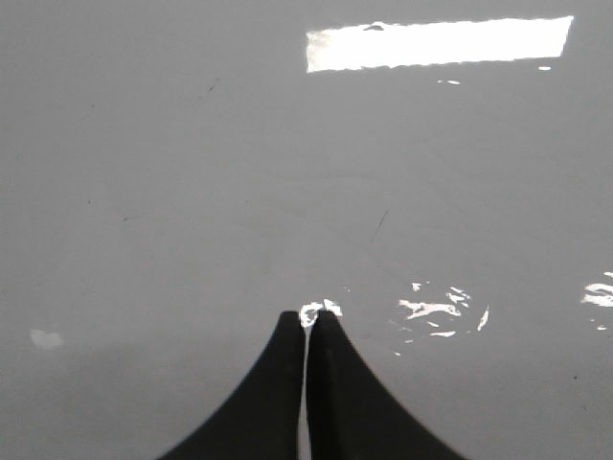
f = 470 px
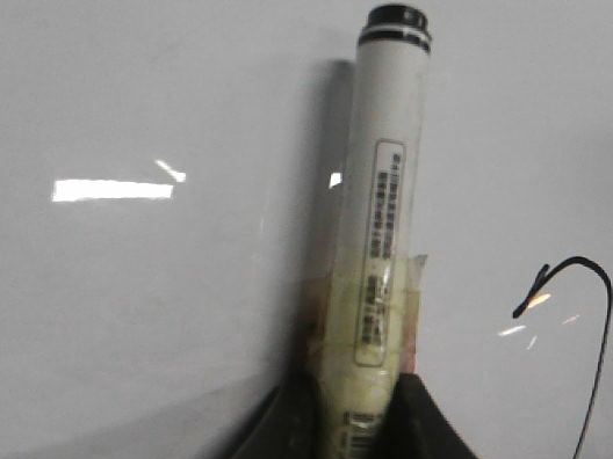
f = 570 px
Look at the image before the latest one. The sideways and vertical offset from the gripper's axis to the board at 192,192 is 0.053 m to the left and 0.001 m up.
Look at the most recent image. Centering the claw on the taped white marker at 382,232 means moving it 0.005 m to the right and 0.042 m up.
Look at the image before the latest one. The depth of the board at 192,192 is 0.226 m.
